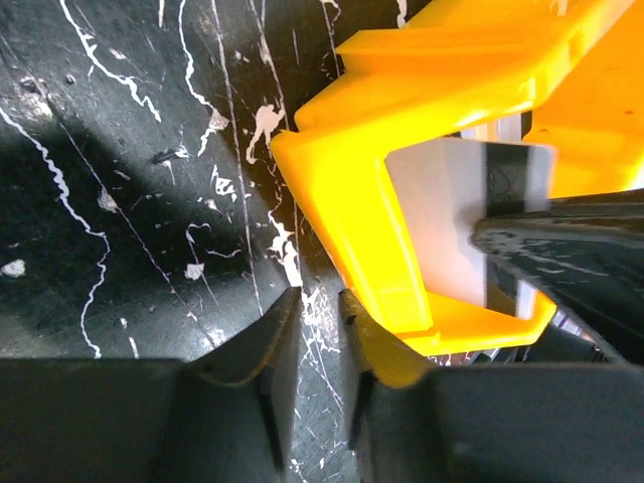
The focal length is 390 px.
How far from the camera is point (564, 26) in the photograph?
0.293 feet

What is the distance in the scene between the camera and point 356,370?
0.074 m

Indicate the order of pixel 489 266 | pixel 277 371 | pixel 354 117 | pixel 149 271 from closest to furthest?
pixel 277 371, pixel 354 117, pixel 149 271, pixel 489 266

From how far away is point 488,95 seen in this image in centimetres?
8.7

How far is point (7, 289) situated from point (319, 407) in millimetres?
159

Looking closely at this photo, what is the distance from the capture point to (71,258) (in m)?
0.105

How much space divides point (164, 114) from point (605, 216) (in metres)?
0.125

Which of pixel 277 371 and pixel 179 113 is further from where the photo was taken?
pixel 179 113

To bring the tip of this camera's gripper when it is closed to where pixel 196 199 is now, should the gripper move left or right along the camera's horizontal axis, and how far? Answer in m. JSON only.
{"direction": "left", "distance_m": 0.038}

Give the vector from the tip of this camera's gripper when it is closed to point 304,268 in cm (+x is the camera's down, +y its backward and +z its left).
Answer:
(-1.0, -1.9, 0.6)

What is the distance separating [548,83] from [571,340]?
0.409 m

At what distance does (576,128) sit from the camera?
219mm

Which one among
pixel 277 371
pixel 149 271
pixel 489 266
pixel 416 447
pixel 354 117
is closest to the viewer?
pixel 416 447

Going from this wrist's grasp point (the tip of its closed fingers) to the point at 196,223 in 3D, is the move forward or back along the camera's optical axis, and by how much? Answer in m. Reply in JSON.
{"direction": "back", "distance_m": 0.023}

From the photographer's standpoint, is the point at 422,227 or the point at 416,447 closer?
the point at 416,447

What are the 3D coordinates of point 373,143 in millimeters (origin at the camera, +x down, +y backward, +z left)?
(-25, -98, -13)

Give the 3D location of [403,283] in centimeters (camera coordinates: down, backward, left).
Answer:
(1.4, -14.4, -2.9)

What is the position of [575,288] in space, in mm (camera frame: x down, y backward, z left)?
(13, -121, -78)

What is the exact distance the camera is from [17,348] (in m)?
0.103

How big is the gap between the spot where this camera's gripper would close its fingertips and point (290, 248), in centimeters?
2.3

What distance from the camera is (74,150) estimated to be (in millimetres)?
97

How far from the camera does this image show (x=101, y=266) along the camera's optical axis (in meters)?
0.111

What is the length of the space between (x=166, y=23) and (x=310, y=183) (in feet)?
0.183

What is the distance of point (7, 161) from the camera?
89 mm

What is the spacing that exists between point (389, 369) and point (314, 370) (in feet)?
0.433

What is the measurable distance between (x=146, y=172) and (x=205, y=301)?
50 millimetres
